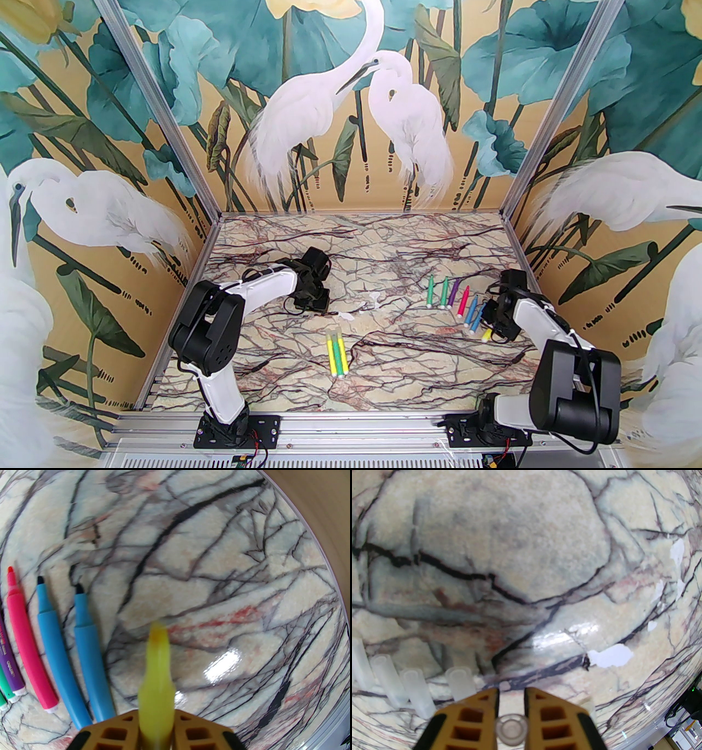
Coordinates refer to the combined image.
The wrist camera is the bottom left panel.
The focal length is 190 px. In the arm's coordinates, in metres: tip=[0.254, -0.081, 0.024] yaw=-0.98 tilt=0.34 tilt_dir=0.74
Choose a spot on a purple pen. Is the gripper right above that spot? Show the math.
Purple pen: at (9, 670)
Going straight down, the gripper lands at: (161, 702)
Gap right in the picture: about -0.131 m
Gap up in the picture: about -0.004 m
Picture right, in the arm's axes = (cos(yaw), sin(yaw)) = (cos(-0.98), sin(-0.98)) = (0.557, -0.830)
Picture up, in the arm's axes = (-sin(yaw), cos(yaw)) = (0.830, 0.557)
Move = gap right * picture right + gap up * picture up = -0.131 * (0.557, -0.830) + (-0.004) * (0.830, 0.557) = (-0.076, 0.107) m
Target = tip + move = (0.254, -0.081) + (-0.076, 0.107) = (0.178, 0.026) m
Distance to move = sqrt((-0.076)^2 + 0.107^2) = 0.131 m
Lined up (within 0.02 m)? 0.131 >= 0.02, so no
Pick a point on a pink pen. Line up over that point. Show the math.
Pink pen: at (27, 639)
Going straight down, the gripper lands at: (161, 702)
Gap right in the picture: about -0.099 m
Gap up in the picture: about 0.026 m
Picture right, in the arm's axes = (cos(yaw), sin(yaw)) = (cos(-0.98), sin(-0.98)) = (0.557, -0.830)
Picture up, in the arm's axes = (-sin(yaw), cos(yaw)) = (0.830, 0.557)
Move = gap right * picture right + gap up * picture up = -0.099 * (0.557, -0.830) + 0.026 * (0.830, 0.557) = (-0.034, 0.097) m
Target = tip + move = (0.254, -0.081) + (-0.034, 0.097) = (0.220, 0.016) m
Distance to move = sqrt((-0.034)^2 + 0.097^2) = 0.103 m
Lined up to begin with (within 0.02 m)? 0.103 >= 0.02, so no
